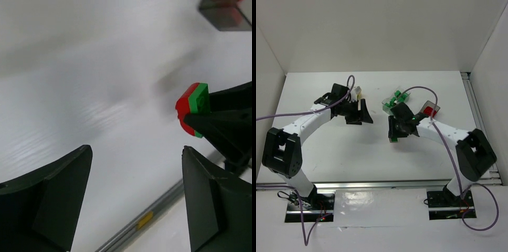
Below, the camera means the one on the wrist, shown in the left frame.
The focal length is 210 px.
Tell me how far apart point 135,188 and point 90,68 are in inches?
8.17

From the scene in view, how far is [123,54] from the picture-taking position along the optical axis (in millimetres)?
258

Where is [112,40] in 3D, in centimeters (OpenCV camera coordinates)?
(-1.6, -10.0, 24.5)

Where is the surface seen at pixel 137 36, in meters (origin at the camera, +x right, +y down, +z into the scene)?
(0.014, -0.114, 0.260)

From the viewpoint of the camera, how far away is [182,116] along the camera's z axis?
0.251 m

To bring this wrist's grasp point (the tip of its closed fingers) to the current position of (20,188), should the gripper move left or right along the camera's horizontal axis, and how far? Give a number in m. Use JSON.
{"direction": "left", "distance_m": 0.041}

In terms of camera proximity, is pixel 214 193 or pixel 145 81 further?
pixel 145 81

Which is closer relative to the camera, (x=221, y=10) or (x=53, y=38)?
(x=53, y=38)

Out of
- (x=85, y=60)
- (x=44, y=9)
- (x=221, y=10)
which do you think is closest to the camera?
(x=44, y=9)

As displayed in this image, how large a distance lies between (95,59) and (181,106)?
114mm

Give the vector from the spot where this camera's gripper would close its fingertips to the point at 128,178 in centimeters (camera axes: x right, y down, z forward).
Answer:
(-0.1, 6.5, 17.9)

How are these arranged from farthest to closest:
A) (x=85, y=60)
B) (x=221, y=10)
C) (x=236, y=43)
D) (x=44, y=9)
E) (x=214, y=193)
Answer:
(x=236, y=43) → (x=221, y=10) → (x=85, y=60) → (x=44, y=9) → (x=214, y=193)

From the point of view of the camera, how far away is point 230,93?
0.229m

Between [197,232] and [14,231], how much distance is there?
3.07 inches

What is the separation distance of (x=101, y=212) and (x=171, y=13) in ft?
1.010

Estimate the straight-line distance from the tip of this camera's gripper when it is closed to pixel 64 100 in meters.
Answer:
0.123

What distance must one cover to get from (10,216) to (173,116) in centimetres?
30.3

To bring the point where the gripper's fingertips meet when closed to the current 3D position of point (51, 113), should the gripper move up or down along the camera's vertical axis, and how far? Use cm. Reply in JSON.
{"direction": "up", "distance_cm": 3.2}

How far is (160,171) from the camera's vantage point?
0.368 meters

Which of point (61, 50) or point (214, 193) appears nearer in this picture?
point (214, 193)

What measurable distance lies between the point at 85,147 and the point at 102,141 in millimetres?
141

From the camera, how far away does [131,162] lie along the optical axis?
0.321 m

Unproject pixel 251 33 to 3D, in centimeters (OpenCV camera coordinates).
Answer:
(25.0, -18.5, 39.3)

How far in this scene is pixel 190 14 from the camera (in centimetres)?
29.5

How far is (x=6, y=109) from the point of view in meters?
0.209

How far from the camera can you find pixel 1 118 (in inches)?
8.22

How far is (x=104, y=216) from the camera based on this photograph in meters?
0.325
